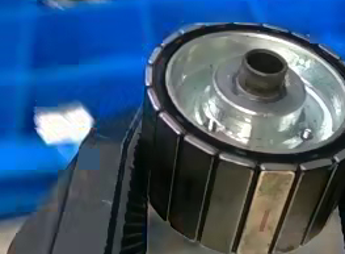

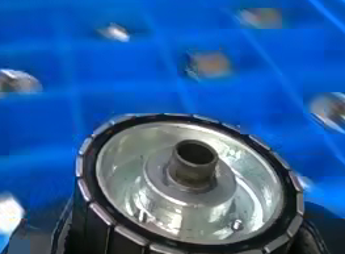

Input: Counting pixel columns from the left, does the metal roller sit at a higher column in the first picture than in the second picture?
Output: Yes
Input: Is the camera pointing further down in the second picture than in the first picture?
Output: No
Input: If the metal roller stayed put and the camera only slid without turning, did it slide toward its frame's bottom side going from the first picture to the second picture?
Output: No
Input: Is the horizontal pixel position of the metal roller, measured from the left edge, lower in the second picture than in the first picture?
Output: Yes
